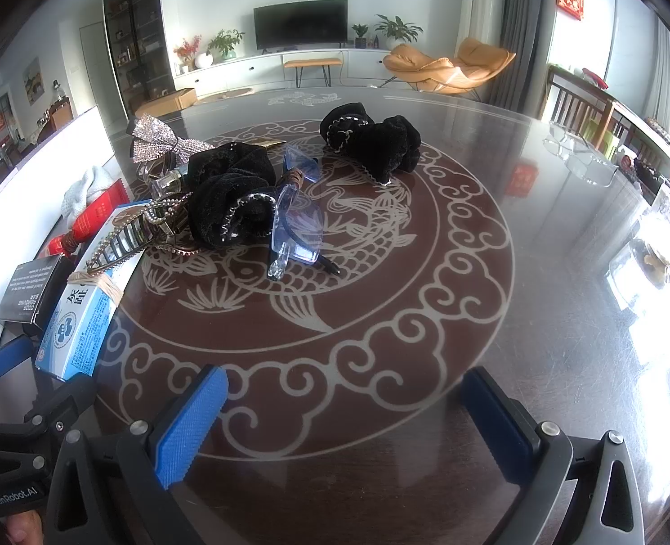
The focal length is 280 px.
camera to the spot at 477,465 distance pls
3.3 inches.
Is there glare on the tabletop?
Yes, bright light reflects off the right side of the glossy tabletop.
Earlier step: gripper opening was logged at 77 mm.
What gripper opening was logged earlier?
77 mm
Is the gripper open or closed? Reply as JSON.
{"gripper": "open"}
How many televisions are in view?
There is one television in view.
